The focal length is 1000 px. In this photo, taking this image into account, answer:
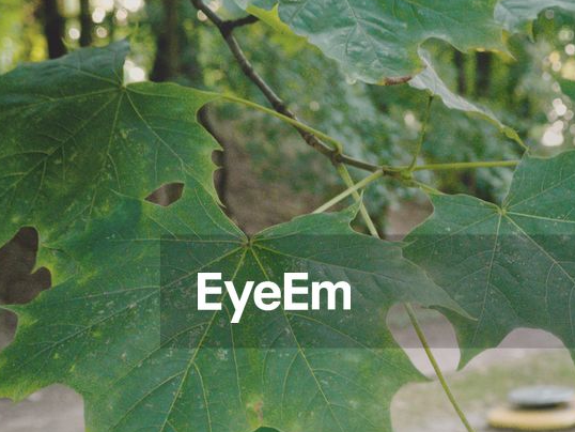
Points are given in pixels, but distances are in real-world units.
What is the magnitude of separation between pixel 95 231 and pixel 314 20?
0.83 ft

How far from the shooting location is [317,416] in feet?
2.64

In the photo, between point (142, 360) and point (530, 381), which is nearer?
point (142, 360)

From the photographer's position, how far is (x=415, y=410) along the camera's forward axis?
921cm

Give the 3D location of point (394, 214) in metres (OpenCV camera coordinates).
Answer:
(1.60, -0.02, 14.69)

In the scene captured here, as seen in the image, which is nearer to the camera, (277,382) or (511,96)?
(277,382)

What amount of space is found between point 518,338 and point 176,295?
1292 cm

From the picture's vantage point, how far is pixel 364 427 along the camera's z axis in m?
0.81

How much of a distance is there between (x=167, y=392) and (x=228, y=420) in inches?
2.1

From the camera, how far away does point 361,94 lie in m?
5.51

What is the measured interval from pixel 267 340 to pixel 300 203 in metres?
14.5

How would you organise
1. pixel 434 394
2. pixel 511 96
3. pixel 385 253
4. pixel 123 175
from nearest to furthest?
pixel 385 253 → pixel 123 175 → pixel 434 394 → pixel 511 96

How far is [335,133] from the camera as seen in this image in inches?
186

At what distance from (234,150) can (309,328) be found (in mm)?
15978

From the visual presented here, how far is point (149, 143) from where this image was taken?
1001 mm

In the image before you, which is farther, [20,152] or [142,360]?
[20,152]

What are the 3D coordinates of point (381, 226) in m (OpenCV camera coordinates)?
(0.71, 0.08, 7.55)

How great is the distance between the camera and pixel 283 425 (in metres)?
0.81

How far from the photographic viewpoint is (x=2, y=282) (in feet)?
42.4

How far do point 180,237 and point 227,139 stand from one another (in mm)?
14902

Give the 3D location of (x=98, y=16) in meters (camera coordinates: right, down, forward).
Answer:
(-1.95, -2.06, 10.76)

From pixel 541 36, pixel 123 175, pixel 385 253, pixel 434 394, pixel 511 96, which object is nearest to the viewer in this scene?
pixel 385 253

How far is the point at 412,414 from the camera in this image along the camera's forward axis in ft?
29.5
